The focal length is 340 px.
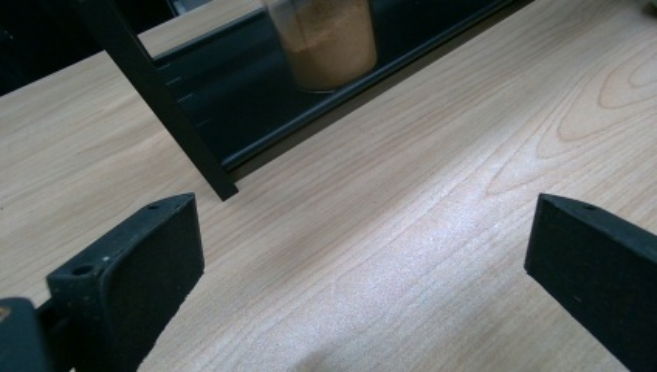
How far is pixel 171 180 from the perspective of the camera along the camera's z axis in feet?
0.511

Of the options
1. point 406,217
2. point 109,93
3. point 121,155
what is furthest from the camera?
point 109,93

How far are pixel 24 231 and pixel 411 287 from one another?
175 mm

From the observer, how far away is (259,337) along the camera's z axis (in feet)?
0.314

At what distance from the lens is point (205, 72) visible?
205mm

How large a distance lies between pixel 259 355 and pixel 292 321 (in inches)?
0.48

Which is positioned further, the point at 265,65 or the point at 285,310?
the point at 265,65

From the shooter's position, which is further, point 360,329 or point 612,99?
point 612,99

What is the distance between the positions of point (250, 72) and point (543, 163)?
0.152m

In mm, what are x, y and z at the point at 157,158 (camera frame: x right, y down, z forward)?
(-87, -14, 171)

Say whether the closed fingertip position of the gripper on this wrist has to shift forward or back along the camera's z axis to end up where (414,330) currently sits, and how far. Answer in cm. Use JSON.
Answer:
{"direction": "back", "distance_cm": 2.6}

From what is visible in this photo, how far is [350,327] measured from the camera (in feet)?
0.301

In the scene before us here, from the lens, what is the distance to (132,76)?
0.100 metres

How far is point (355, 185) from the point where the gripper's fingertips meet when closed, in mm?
17

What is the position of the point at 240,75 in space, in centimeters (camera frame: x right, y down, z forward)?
(-5.0, -6.3, 19.1)

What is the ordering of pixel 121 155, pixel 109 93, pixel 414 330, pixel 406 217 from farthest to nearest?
1. pixel 109 93
2. pixel 121 155
3. pixel 406 217
4. pixel 414 330

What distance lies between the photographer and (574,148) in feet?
0.382

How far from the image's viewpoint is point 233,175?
147mm

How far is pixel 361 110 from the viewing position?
160mm

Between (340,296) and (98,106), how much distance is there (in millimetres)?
231

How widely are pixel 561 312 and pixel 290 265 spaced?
7.5 cm

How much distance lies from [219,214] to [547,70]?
0.512ft

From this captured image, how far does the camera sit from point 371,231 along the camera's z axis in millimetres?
112

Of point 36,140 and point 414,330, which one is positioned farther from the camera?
point 36,140

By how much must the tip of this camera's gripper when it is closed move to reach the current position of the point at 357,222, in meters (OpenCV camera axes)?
(0.000, 0.005, 0.002)

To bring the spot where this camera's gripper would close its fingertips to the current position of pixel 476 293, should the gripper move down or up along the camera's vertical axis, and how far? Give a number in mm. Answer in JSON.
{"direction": "down", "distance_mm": 21}

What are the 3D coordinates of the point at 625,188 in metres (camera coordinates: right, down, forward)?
(0.090, 0.001, 0.102)
